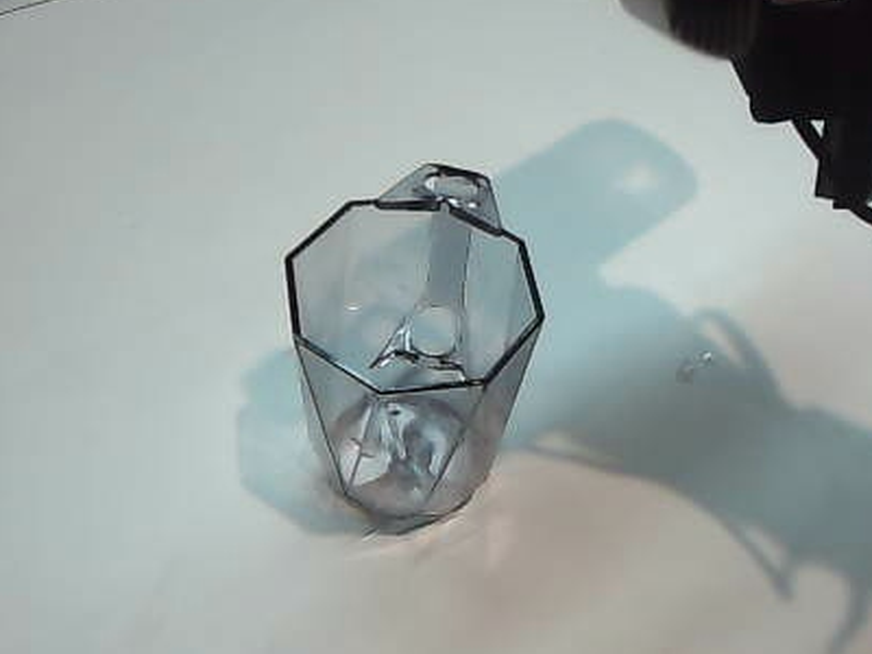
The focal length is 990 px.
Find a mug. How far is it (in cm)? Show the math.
Location: (417, 360)
Opposite edges: (380, 196), (463, 503)
Size in pixels = √((463 − 380)² + (503 − 196)²) = 318 px
Physical size ≈ 11.7 cm
Depth = focal length × physical size / size in pixels = 990 × 11.7 / 318 = 36.4 cm
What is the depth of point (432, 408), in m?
0.297
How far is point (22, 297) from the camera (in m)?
0.411
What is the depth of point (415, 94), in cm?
50.8
